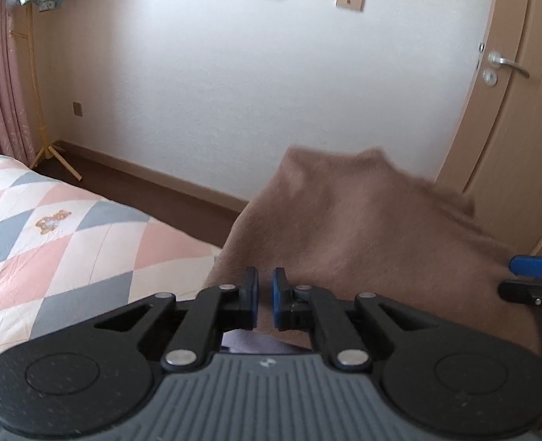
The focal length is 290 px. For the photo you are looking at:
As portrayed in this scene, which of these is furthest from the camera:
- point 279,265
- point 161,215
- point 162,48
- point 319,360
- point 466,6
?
point 161,215

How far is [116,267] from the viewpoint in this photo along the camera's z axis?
39.3 centimetres

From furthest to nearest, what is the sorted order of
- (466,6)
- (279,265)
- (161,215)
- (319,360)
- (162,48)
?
(161,215) > (162,48) > (466,6) > (279,265) > (319,360)

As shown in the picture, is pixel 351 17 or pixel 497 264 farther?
pixel 351 17

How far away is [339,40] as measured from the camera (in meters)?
0.875

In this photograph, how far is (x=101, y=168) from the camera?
1497 millimetres

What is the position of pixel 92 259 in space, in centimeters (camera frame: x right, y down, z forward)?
(-27.2, 6.4, 39.1)

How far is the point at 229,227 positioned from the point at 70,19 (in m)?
1.433

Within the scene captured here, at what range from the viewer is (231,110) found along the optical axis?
1156 millimetres

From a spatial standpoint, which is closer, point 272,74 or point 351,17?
point 351,17

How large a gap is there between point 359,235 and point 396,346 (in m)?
0.130

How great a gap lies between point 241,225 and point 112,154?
1.594 meters

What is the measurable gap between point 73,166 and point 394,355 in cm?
186.9

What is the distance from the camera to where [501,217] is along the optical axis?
927 millimetres

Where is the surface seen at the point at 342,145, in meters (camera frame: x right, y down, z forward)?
(0.284, -0.292, 1.115)

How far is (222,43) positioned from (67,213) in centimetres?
87.9

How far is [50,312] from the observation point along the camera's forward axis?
0.301 metres

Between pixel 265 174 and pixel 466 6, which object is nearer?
pixel 466 6

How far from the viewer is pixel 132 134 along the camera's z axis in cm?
136.1

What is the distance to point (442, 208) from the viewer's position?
0.227 meters

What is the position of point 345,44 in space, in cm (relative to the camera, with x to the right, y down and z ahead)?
(26.3, -61.3, 87.8)

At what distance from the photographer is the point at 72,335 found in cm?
6.2

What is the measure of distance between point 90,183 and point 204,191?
26.12 inches
